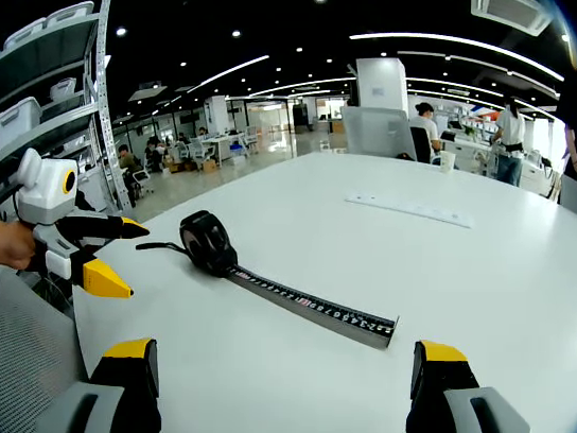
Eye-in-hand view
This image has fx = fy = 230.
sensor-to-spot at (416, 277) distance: 10.1 inches
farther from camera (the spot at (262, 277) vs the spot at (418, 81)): the spot at (418, 81)
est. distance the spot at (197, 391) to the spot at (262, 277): 6.6 inches
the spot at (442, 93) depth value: 171.9 inches
